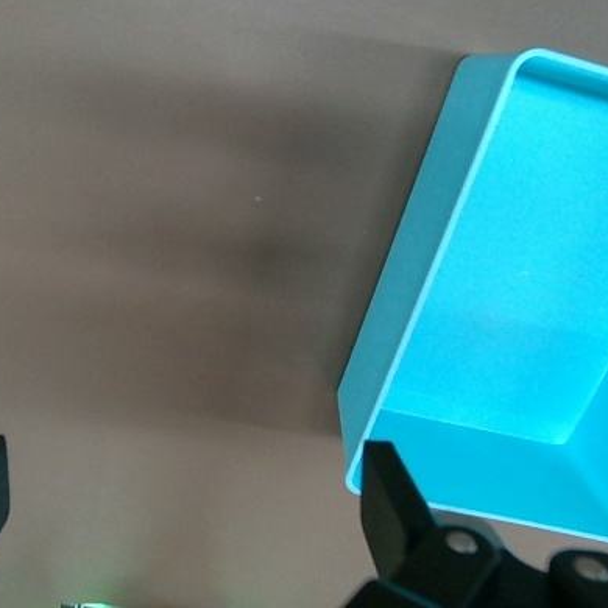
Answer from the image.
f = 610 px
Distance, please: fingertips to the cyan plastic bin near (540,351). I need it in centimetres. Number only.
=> 44.1
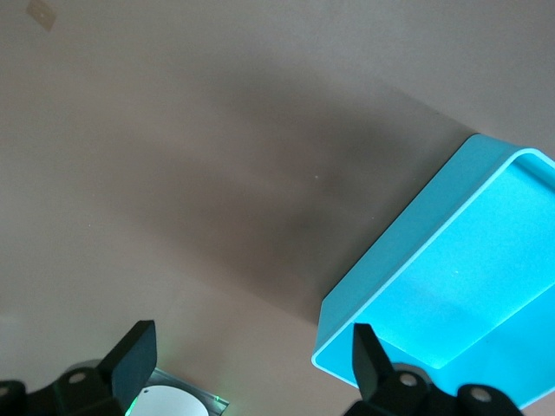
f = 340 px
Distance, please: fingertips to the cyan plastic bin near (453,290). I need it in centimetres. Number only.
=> 37.9
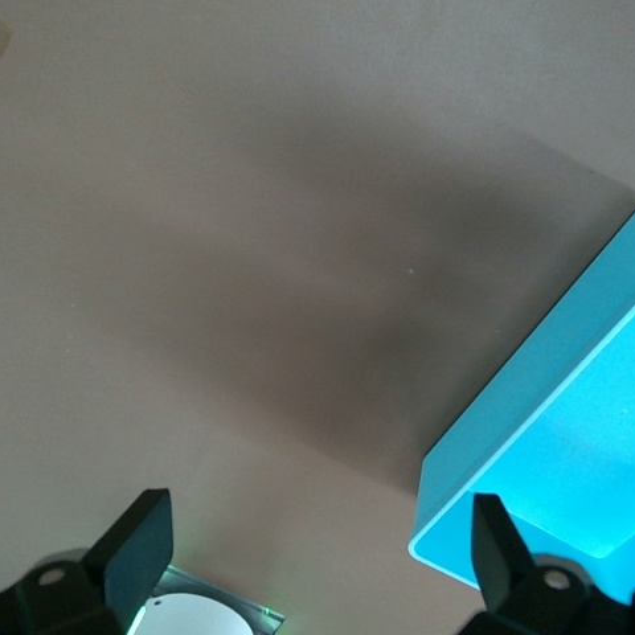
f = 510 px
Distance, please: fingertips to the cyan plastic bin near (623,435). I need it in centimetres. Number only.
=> 38.0
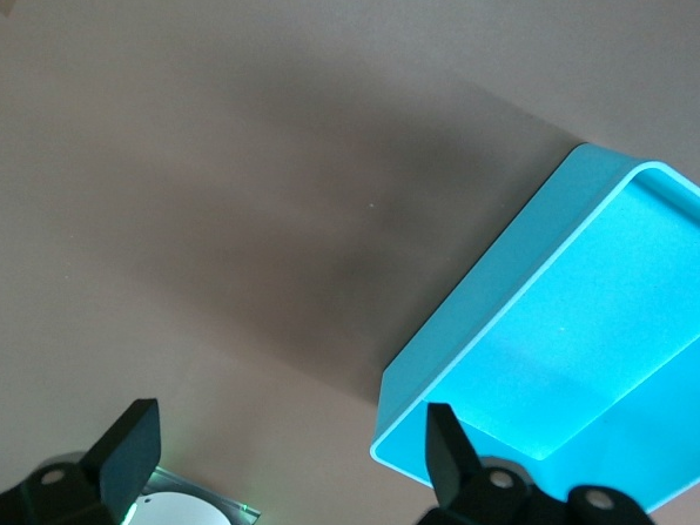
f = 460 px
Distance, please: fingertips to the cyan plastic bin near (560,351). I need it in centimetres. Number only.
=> 38.1
